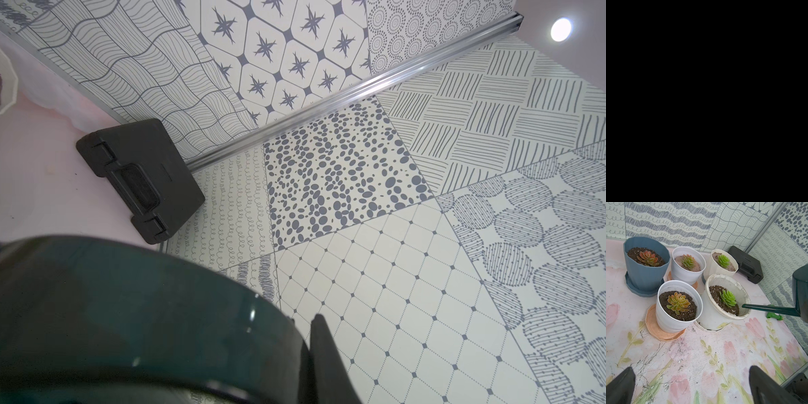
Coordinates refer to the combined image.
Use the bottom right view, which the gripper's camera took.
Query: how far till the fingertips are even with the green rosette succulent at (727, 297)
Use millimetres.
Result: About 299 millimetres
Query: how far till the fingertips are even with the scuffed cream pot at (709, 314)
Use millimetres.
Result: About 257 millimetres
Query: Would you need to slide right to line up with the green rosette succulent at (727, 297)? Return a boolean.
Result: True
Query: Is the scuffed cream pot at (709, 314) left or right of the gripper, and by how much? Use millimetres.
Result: Right 56 millimetres
